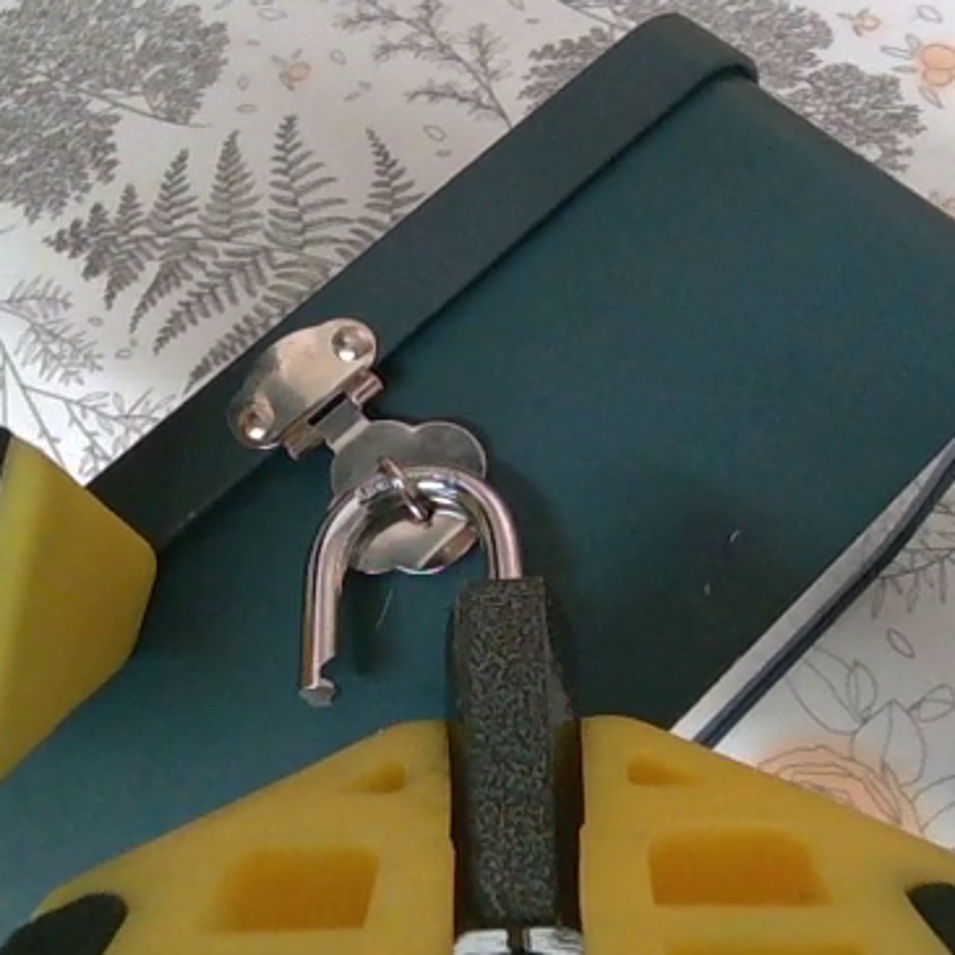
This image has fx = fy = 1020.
> Is the padlock seen at (512, 713)'s center x pixel coordinate greater than the hasp seen at (309, 387)'s?
yes
> If a tool must reach the hasp seen at (309, 387) from the side not facing the padlock seen at (512, 713), is that left or right, from the camera's view?
left
> Taking the top-left corner as the origin, which would have the maximum y pixel coordinate, the hasp seen at (309, 387) or the padlock seen at (512, 713)?
the padlock
